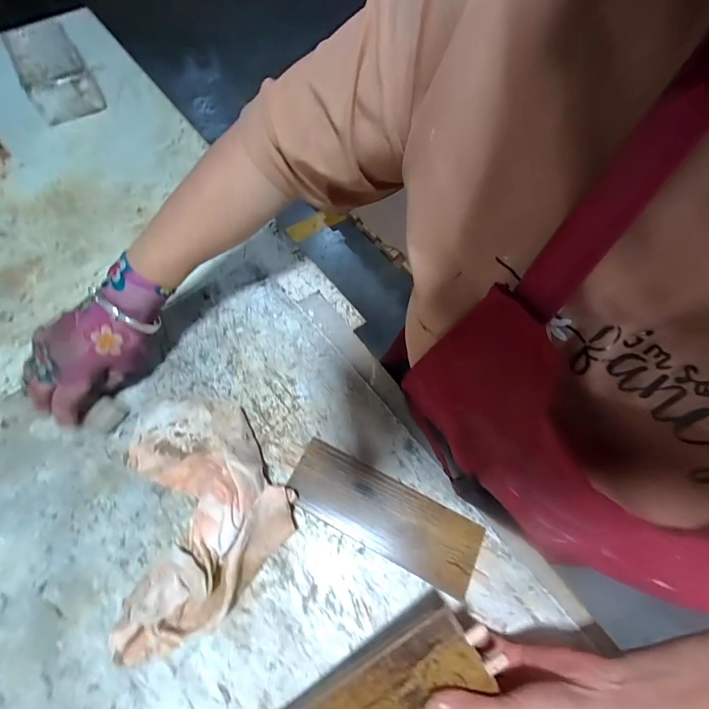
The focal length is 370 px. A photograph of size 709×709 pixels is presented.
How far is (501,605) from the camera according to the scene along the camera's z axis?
1.121 feet

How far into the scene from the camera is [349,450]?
392mm

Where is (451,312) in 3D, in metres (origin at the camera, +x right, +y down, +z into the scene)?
(0.059, -0.025, 0.227)

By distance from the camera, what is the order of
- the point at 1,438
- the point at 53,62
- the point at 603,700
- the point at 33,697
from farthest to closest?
1. the point at 53,62
2. the point at 1,438
3. the point at 33,697
4. the point at 603,700

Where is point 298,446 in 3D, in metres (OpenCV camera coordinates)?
(-0.058, 0.096, 0.389)

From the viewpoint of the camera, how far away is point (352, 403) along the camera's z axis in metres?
0.42

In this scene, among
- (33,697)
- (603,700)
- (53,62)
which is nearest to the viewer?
(603,700)

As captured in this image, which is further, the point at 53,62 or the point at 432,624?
the point at 53,62

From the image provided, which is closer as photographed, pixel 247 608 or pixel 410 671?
pixel 410 671

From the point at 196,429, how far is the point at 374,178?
0.949 ft

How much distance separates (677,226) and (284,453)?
347 mm

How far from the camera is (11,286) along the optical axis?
498 millimetres

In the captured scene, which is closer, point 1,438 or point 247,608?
point 247,608

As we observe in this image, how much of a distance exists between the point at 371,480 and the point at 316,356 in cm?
15.2

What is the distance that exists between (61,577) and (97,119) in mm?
740

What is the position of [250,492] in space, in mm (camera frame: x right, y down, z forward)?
(-92, 121, 329)

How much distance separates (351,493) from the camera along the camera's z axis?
0.37m

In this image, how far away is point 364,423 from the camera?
0.41 metres

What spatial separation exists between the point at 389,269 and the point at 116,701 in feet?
4.79

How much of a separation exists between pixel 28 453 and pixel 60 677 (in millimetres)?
203

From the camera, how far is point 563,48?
0.14 metres

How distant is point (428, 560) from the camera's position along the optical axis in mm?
340

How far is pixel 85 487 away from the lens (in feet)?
1.22
